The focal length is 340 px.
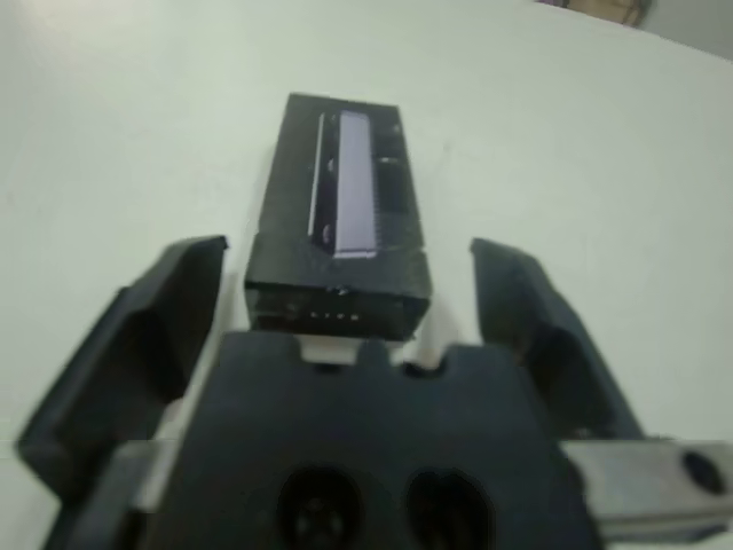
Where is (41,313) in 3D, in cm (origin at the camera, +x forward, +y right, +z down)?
(10.6, -9.7, 1.2)

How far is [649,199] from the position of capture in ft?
0.62

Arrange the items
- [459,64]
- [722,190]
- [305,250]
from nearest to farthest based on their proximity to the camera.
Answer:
[305,250] < [722,190] < [459,64]

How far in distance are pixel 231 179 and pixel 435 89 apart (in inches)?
6.73

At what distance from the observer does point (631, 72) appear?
32.8 centimetres

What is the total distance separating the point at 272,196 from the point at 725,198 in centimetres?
27.8

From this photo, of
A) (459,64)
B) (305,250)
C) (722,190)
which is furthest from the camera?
(459,64)

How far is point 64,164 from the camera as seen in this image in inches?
5.91

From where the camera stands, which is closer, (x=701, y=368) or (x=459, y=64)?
(x=701, y=368)

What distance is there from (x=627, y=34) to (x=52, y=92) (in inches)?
24.72

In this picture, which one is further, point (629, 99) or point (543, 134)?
point (629, 99)

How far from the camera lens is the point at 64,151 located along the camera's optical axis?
0.16 meters

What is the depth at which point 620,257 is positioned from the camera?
154mm

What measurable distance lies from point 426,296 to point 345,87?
191 mm

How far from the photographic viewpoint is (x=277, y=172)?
122mm

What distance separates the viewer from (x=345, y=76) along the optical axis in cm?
24.1

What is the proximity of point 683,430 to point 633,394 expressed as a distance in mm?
18

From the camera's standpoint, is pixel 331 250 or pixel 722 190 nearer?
pixel 331 250

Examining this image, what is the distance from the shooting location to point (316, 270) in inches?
3.81

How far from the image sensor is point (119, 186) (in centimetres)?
14.6

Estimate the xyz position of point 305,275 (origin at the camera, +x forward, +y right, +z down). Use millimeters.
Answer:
(95, -12, 0)

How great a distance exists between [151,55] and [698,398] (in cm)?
34.2

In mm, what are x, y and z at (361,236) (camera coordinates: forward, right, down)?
(107, 5, -13)
